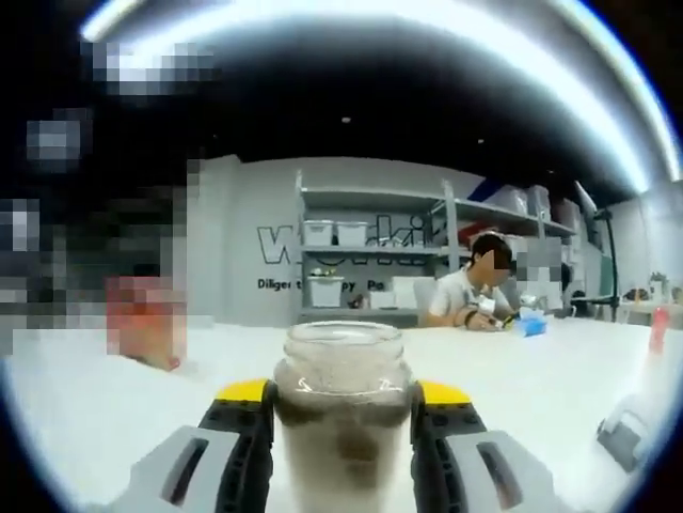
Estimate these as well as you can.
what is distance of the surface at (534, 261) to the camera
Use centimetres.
~207.0 cm.
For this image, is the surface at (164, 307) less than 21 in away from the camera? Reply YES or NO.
YES.
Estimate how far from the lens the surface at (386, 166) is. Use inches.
~104.3 in.
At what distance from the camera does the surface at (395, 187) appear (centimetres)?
~264.3 cm.
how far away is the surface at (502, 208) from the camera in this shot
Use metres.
~2.055 m.
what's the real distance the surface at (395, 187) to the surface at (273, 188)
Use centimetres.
~152.5 cm.
